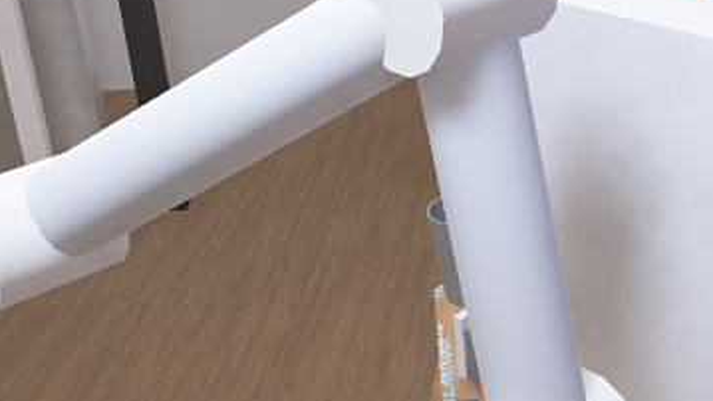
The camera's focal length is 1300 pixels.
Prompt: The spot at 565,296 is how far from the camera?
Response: 90 cm.

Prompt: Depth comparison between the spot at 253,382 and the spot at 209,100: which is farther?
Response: The spot at 253,382.

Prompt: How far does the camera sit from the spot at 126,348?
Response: 278 cm.

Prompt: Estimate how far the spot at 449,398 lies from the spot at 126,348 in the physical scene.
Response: 155 cm.

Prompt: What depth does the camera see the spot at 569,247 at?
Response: 112 cm.

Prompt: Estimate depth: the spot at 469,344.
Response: 132 cm.

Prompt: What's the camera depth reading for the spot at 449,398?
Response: 134 cm.

